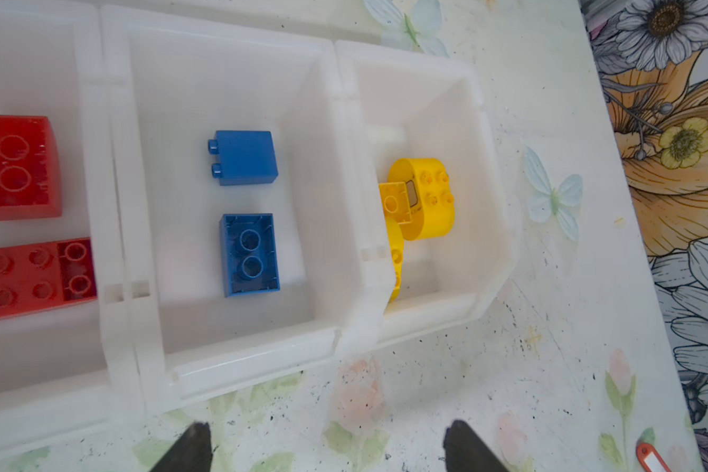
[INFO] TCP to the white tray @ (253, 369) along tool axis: 8.7 cm
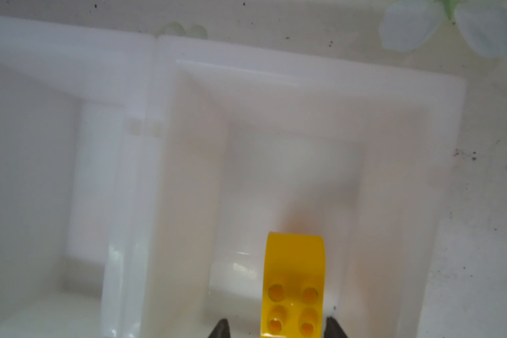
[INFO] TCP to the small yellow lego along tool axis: 2.3 cm
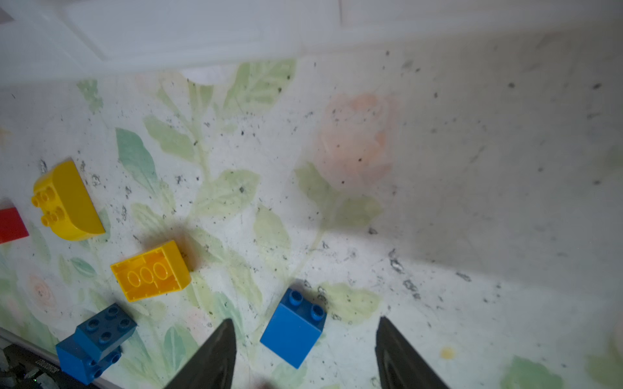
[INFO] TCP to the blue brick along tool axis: 3.0 cm
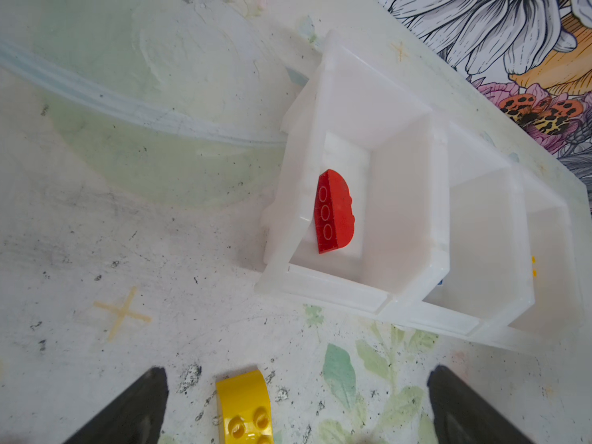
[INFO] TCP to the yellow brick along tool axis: 4.1 cm
